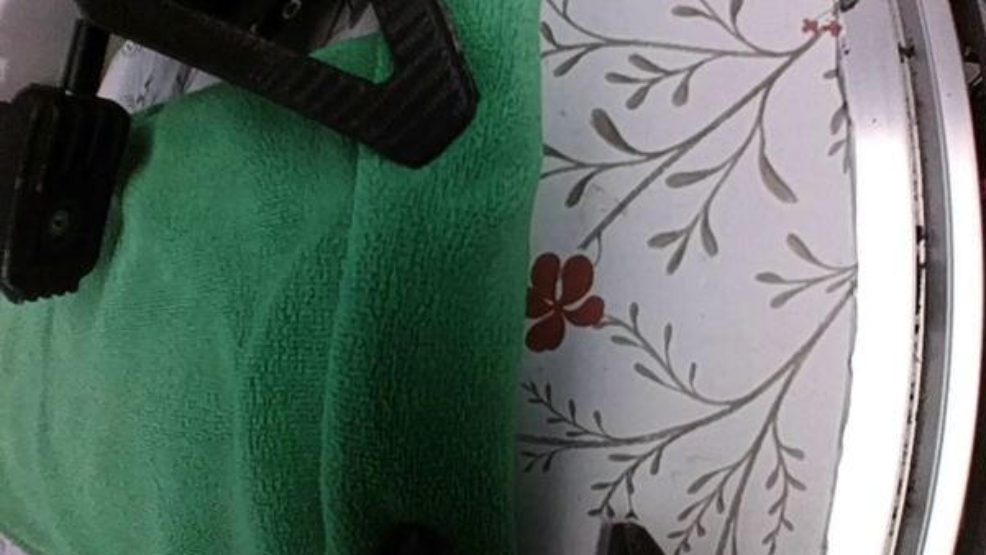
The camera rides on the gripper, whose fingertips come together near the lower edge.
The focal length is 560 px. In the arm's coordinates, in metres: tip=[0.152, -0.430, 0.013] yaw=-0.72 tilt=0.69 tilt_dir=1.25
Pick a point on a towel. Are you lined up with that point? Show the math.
Towel: pixel (274, 383)
Spot straight below the gripper: (521, 551)
Error right in the image ≈ -0.044 m
Error up in the image ≈ 0.031 m
Image right, in the arm's axes = (cos(yaw), sin(yaw)) = (cos(-0.72), sin(-0.72)) = (0.752, -0.659)
Image up, in the arm's axes = (-sin(yaw), cos(yaw)) = (0.659, 0.752)
Move = error right × image right + error up × image up = -0.044 × (0.752, -0.659) + 0.031 × (0.659, 0.752) = (-0.013, 0.052) m
New position = tip + move = (0.152, -0.430) + (-0.013, 0.052) = (0.139, -0.378) m
Length of the move = √((-0.013)² + 0.052²) = 0.054 m
Lined up (within 0.02 m)? 0.054 ≥ 0.02, so no
